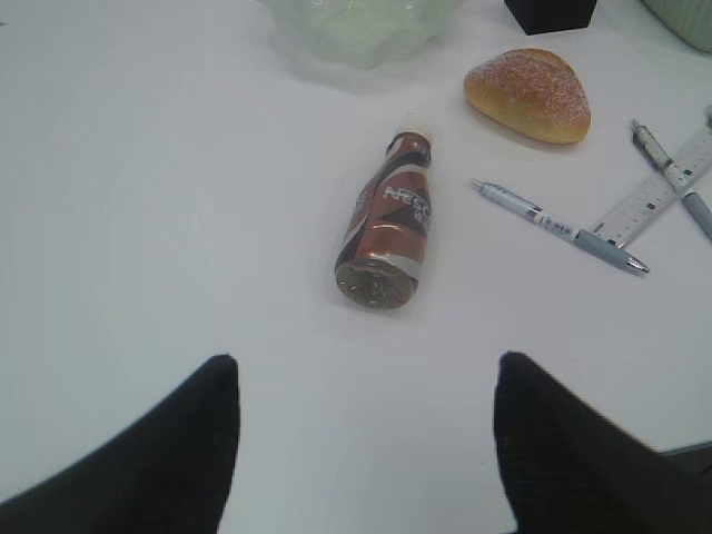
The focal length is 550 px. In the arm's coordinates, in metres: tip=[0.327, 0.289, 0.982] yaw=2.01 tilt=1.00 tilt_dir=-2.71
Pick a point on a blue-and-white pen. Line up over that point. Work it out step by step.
Blue-and-white pen: at (572, 234)
Going straight down, the gripper lands: below the picture
Offset right in the picture ≈ 0.166 m
Offset up in the picture ≈ 0.216 m
Picture right, in the arm's axes = (cos(yaw), sin(yaw)) = (cos(2.01), sin(2.01)) = (-0.425, 0.905)
Picture up, in the arm's axes = (-sin(yaw), cos(yaw)) = (-0.905, -0.425)
Move = offset right × picture right + offset up × picture up = 0.166 × (-0.425, 0.905) + 0.216 × (-0.905, -0.425) = (-0.266, 0.058) m
Target = tip + move = (0.327, 0.289) + (-0.266, 0.058) = (0.061, 0.347) m
Distance to move = √((-0.266)² + 0.058²) = 0.272 m
Lined up before the move (within 0.02 m)? 0.272 ≥ 0.02, so no
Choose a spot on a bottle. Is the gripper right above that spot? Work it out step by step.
Bottle: at (379, 261)
Going straight down, the gripper lands: below the picture
Offset right in the picture ≈ 0.014 m
Offset up in the picture ≈ 0.156 m
Picture right, in the arm's axes = (cos(yaw), sin(yaw)) = (cos(2.01), sin(2.01)) = (-0.425, 0.905)
Picture up, in the arm's axes = (-sin(yaw), cos(yaw)) = (-0.905, -0.425)
Move = offset right × picture right + offset up × picture up = 0.014 × (-0.425, 0.905) + 0.156 × (-0.905, -0.425) = (-0.147, -0.054) m
Target = tip + move = (0.327, 0.289) + (-0.147, -0.054) = (0.180, 0.235) m
Distance to move = √((-0.147)² + (-0.054)²) = 0.157 m
Lined up (within 0.02 m)? 0.157 ≥ 0.02, so no
